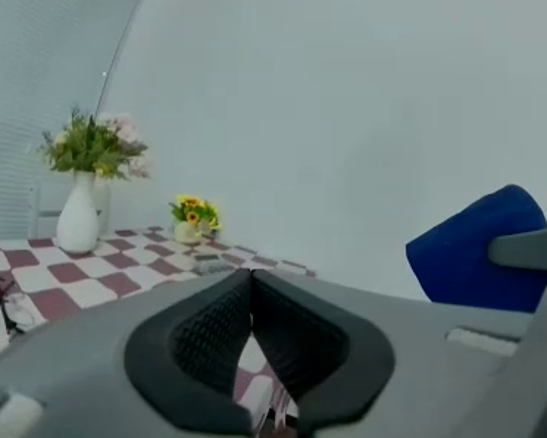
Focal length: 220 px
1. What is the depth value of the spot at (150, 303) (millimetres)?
approx. 75 millimetres
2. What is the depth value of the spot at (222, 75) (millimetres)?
approx. 797 millimetres
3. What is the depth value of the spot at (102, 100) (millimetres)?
approx. 692 millimetres
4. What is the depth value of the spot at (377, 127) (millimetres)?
approx. 653 millimetres
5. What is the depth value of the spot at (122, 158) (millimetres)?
approx. 409 millimetres
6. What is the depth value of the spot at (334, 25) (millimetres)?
approx. 632 millimetres
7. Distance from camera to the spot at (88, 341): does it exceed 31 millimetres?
yes
